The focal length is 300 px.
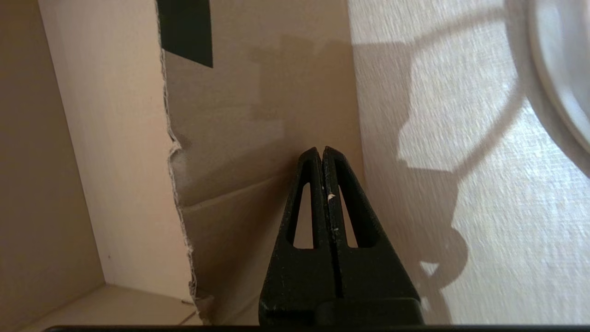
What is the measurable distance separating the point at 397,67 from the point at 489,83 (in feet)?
0.147

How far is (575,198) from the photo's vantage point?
0.452 ft

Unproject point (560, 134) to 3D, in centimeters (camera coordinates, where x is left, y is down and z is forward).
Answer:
(-12.2, -1.5, 13.6)

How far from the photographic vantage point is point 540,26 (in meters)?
0.115

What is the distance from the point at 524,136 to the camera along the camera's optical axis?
0.464ft

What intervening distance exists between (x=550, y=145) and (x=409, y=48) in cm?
8.1

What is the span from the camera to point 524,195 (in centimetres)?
14.6

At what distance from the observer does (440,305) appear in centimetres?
17.6

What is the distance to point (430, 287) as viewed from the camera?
17.7 cm

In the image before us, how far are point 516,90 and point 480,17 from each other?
0.039 metres

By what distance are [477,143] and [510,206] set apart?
36mm

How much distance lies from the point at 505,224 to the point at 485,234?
1.1cm

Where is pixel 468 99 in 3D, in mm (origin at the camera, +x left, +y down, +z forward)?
(-86, -34, 149)

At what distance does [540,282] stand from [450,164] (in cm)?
7.5

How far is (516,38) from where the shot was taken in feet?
0.444

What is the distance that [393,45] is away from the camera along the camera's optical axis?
0.159 m

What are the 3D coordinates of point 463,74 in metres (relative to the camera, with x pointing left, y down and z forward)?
(-0.083, -0.047, 0.147)

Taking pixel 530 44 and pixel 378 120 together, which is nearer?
pixel 530 44

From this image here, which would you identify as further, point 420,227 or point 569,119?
point 420,227

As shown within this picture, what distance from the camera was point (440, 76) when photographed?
152 millimetres
